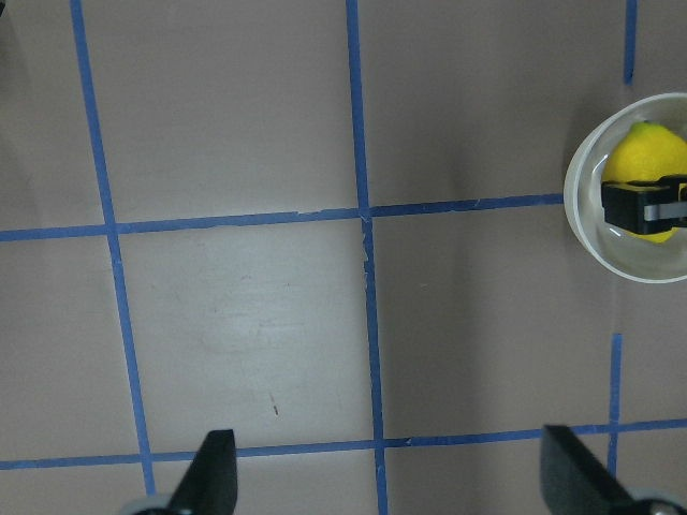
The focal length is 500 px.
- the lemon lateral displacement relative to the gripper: 24cm to the right
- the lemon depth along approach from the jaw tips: 26cm
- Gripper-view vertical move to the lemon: up
